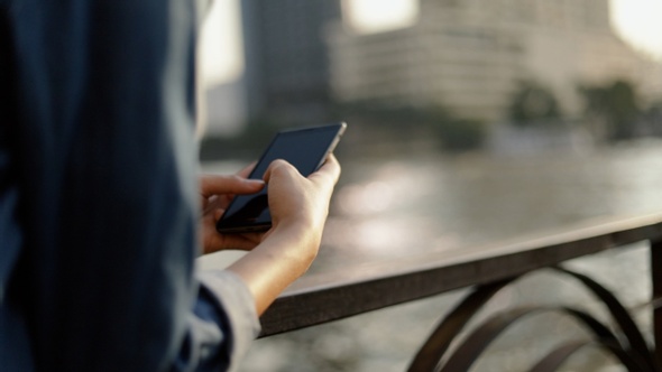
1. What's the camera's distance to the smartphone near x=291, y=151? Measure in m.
1.123 m
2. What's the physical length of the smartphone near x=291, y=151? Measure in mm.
145 mm
